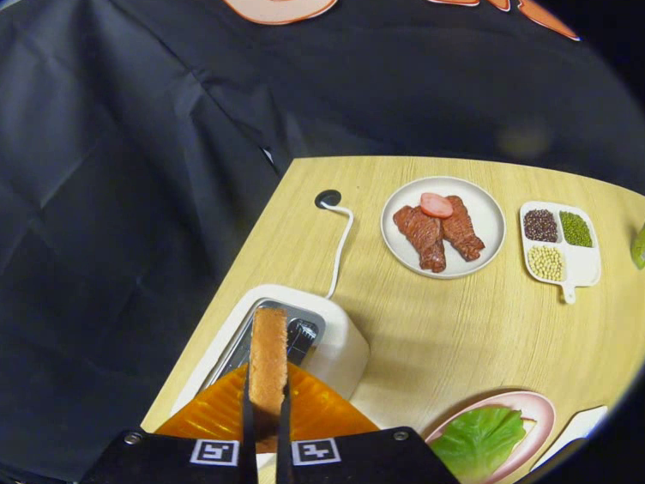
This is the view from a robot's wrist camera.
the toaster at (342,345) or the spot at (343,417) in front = The spot at (343,417)
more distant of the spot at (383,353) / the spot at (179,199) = The spot at (179,199)
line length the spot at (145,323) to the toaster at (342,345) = 76.0 centimeters
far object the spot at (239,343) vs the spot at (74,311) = The spot at (74,311)
